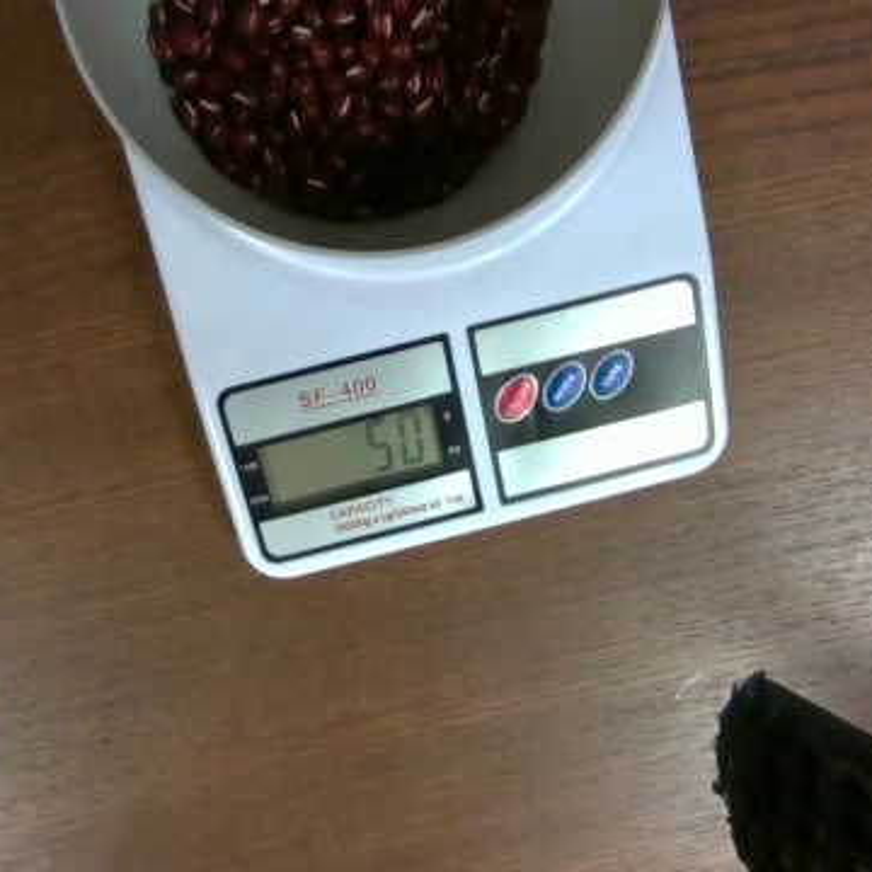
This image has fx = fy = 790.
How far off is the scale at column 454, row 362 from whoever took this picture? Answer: 22.6 centimetres.
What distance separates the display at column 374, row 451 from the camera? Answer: 23.1 centimetres.
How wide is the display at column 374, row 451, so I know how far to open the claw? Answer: 1.7 centimetres.
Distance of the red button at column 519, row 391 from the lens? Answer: 23.0 centimetres.
